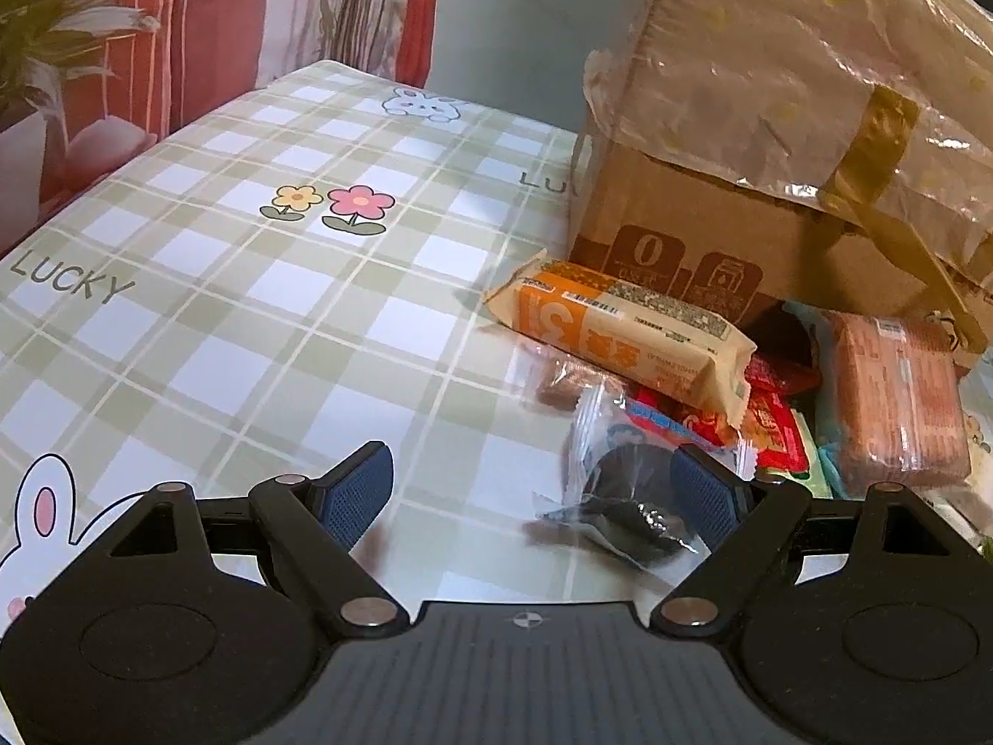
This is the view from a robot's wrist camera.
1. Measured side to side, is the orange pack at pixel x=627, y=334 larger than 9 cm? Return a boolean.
False
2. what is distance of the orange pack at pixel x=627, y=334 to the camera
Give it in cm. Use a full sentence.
The z-distance from the camera to the orange pack at pixel x=627, y=334 is 22.0 cm.
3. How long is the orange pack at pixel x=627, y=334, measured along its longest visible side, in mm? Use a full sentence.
The longest visible dimension of the orange pack at pixel x=627, y=334 is 116 mm.
